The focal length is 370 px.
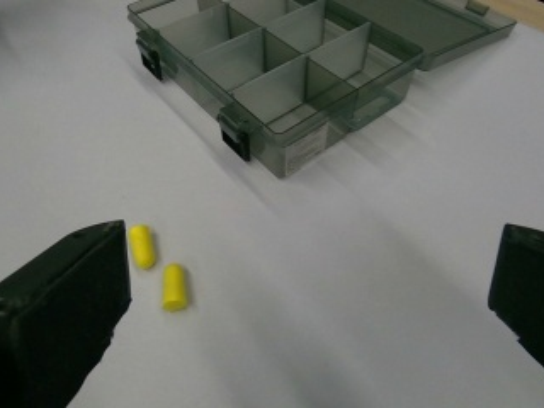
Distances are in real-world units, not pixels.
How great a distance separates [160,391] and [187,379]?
13 millimetres

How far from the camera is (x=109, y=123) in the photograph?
280mm

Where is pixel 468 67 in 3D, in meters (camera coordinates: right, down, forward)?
(0.162, -0.113, 0.302)

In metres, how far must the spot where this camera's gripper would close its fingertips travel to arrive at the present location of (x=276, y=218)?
0.11

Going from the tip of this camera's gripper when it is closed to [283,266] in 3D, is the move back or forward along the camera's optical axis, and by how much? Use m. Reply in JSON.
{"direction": "forward", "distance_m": 0.095}

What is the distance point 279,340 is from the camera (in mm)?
184

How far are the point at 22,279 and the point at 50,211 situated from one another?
19.8 centimetres

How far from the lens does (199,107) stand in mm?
286

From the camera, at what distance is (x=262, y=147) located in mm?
229

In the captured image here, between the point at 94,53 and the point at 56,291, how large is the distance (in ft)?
1.10

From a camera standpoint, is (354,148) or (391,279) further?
(354,148)

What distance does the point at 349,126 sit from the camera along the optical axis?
0.25m

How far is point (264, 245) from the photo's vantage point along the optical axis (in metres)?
0.21

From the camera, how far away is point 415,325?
7.32 inches

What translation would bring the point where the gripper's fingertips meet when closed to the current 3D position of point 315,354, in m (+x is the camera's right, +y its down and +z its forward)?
(0.013, 0.067, 0.068)

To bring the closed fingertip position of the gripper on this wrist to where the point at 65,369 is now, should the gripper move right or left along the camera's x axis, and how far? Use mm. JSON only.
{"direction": "left", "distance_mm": 45}

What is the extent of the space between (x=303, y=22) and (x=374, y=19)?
0.300 feet

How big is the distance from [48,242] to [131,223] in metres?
0.05

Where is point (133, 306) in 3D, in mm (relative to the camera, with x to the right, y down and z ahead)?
(-74, 55, 196)

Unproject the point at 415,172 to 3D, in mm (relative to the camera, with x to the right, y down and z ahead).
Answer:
(94, -21, 242)

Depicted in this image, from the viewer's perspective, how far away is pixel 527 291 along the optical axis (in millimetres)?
76

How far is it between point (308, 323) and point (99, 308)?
13.2cm

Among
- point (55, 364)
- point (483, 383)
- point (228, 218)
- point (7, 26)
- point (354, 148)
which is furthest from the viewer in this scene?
point (7, 26)

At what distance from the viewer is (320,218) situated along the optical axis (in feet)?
0.73

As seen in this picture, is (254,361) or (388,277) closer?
(254,361)

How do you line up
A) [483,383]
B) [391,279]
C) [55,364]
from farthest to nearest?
1. [391,279]
2. [483,383]
3. [55,364]

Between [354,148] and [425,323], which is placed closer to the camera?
[425,323]
